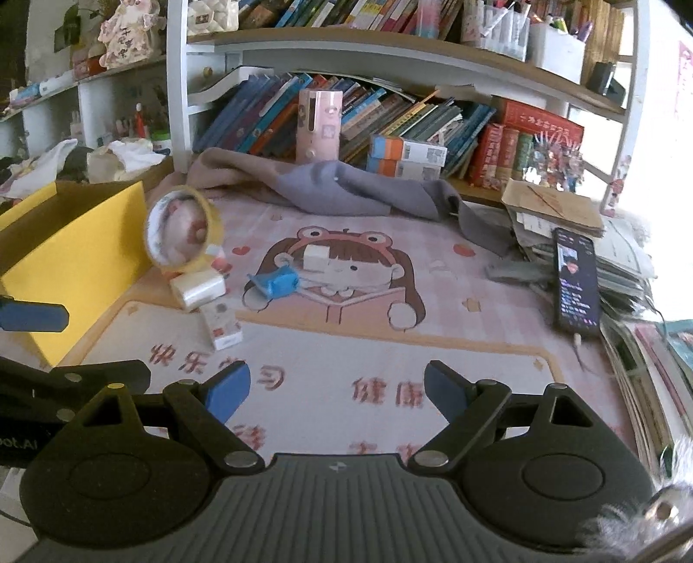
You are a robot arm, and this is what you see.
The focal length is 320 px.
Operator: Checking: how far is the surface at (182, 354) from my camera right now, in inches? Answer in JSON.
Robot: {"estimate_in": 11.1}
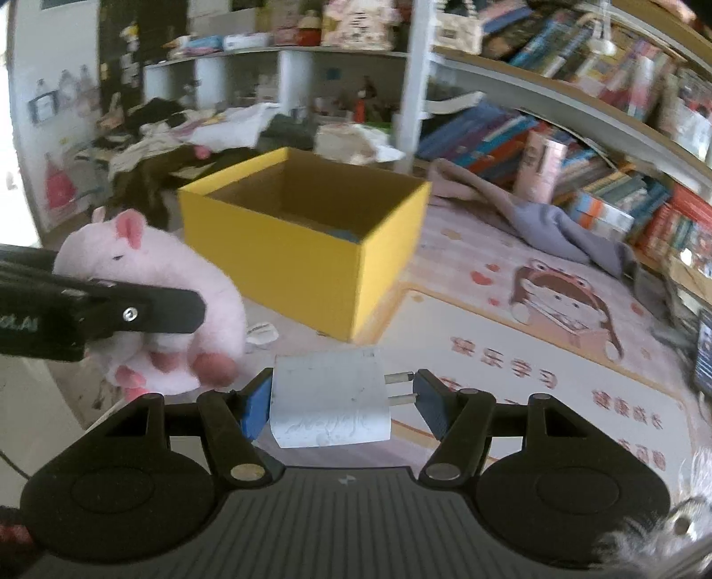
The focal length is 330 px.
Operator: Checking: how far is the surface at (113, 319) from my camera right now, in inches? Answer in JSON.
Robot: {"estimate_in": 3.6}
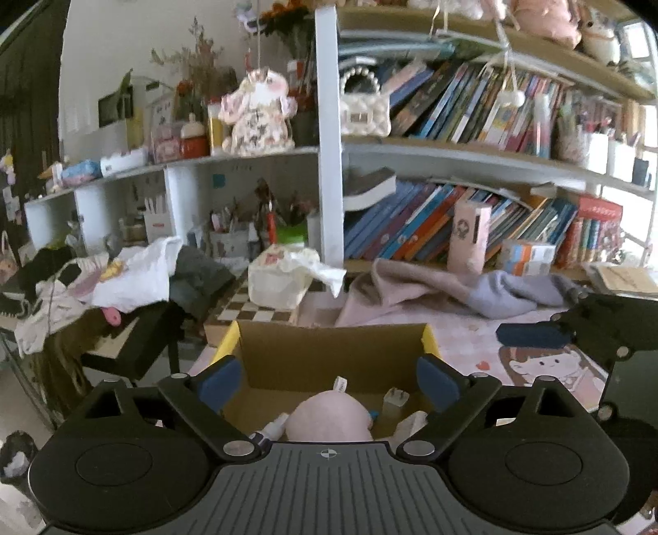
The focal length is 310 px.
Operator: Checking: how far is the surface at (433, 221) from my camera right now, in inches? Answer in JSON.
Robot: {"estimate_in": 26.6}
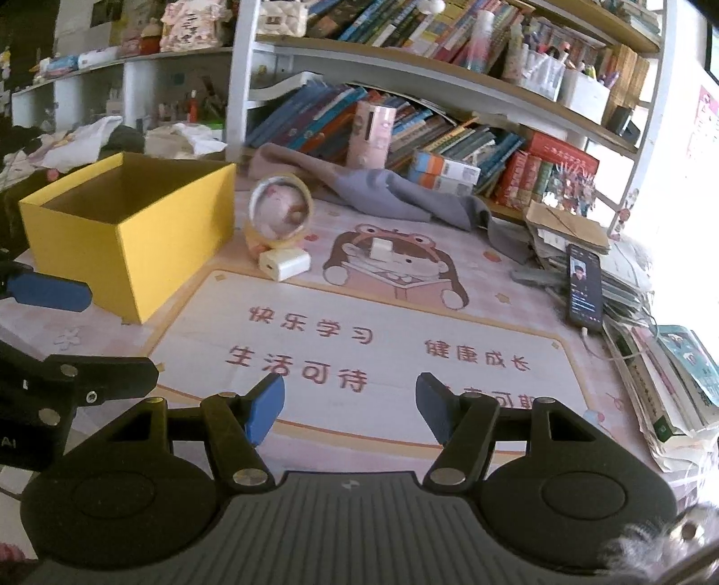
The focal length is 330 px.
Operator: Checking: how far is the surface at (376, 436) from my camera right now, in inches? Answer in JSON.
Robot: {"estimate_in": 10.6}
